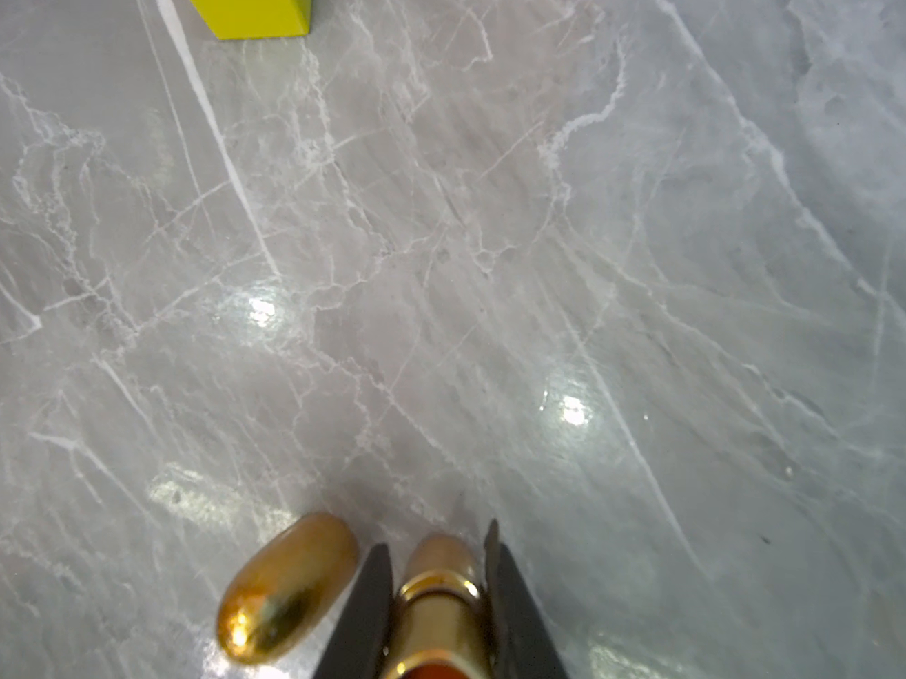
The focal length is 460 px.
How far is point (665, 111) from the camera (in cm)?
13.4
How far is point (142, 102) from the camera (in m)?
0.144
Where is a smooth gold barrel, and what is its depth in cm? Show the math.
Pixel: (291, 579)
Endpoints: (253, 556), (318, 621)
Size in pixels = sqrt((318 - 253)**2 + (621 - 556)**2) = 92 px
Real size ~ 1.8 cm
Depth = focal length * real size / size in pixels = 460 * 1.8 / 92 = 9.0 cm
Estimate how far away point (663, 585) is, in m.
0.112
